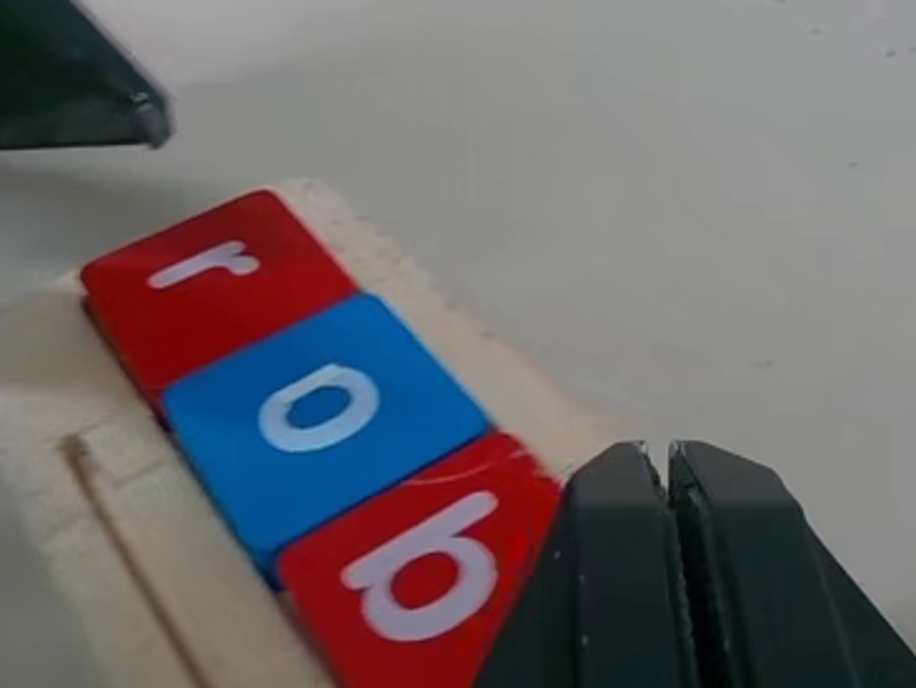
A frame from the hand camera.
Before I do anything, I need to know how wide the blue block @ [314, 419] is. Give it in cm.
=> about 3 cm
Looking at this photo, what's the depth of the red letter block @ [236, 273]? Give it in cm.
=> about 13 cm
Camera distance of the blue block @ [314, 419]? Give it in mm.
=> about 115 mm
